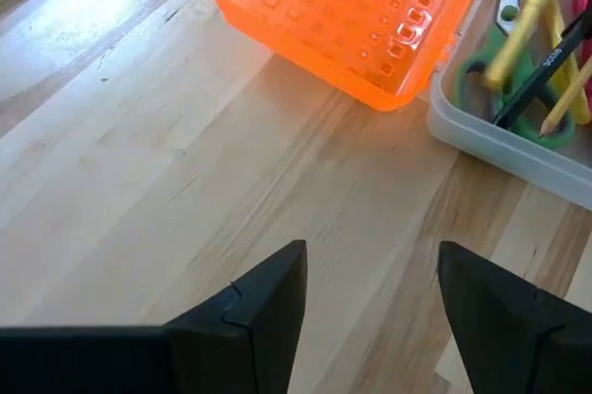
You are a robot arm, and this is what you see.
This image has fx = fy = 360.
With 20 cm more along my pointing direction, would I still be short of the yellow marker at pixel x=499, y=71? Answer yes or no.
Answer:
no
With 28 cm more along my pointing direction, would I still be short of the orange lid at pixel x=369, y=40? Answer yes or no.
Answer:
no
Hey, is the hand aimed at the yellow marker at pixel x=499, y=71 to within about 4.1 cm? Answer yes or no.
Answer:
no
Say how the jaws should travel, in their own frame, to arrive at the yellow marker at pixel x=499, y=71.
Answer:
right: 8.4 cm; up: 5.4 cm; forward: 13.6 cm
